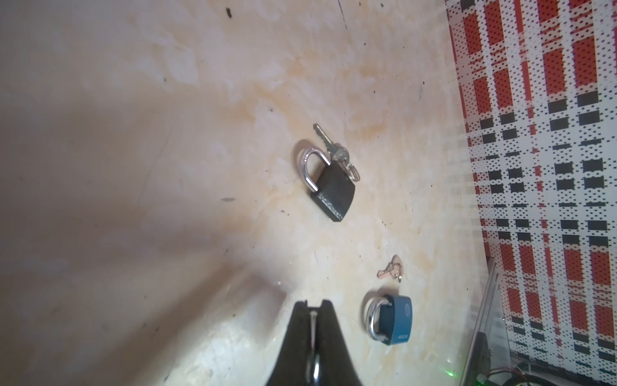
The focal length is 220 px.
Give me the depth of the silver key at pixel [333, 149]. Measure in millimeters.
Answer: 166 mm, roughly.
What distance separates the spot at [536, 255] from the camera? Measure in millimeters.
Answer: The camera is 483 mm from the spot at [536, 255].
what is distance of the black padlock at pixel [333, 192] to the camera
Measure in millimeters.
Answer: Roughly 151 mm.
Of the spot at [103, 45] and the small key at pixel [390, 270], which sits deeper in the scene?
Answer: I'd go with the small key at pixel [390, 270].
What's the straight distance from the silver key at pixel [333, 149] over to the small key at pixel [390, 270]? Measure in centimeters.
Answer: About 12.9 cm.
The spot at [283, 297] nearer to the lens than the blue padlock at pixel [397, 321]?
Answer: yes
